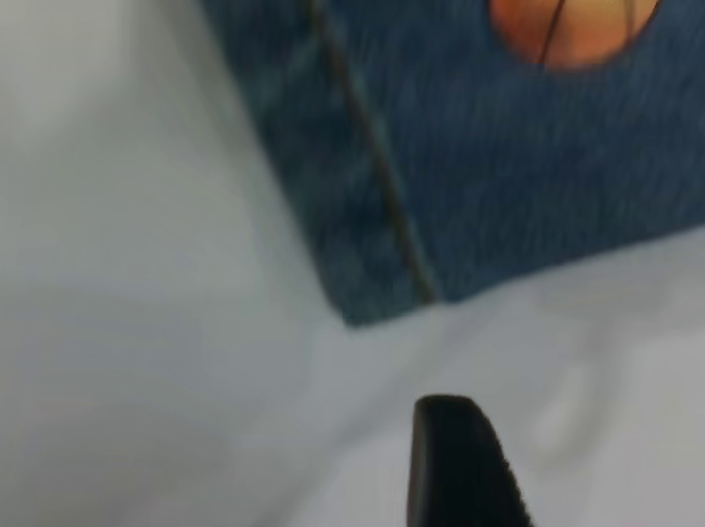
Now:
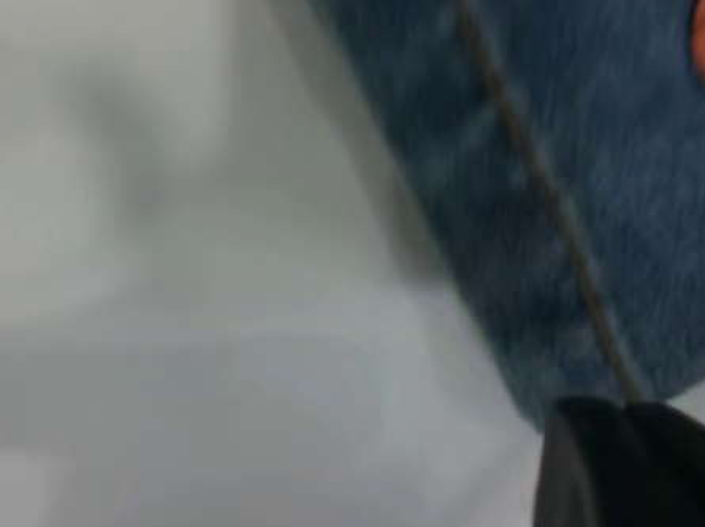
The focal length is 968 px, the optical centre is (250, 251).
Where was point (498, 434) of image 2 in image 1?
[323, 340]
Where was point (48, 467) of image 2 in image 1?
out of view
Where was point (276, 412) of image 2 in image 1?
[125, 309]
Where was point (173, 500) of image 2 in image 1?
[26, 387]
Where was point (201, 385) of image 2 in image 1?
[57, 280]
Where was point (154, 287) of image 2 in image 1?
[15, 185]
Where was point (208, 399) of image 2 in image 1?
[62, 294]
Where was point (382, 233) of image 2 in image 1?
[227, 149]
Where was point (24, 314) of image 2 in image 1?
out of view
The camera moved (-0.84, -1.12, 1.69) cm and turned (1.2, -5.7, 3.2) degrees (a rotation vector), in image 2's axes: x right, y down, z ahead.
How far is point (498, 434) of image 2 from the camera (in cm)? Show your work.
Match in image 1: (323, 340)
Lens distortion: small
Without the rotation = (323, 340) rotated by (-1.2, 5.7, -3.2) degrees = (427, 355)
Shift in y = 355 - 434 = -79 px
Pixels from centre = 355 - 251 = 104 px
Depth = (focal length * move down - pixels from centre * move ahead) / shift = (968 * (-1.12) - 104 * 1.69) / (-79) = (-1084.16 - 175.76) / (-79) = -1259.92 / (-79) = 15.9 cm
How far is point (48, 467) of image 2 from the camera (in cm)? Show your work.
Match in image 1: out of view, so can't triangulate
Depth by eye ~ 15.7 cm
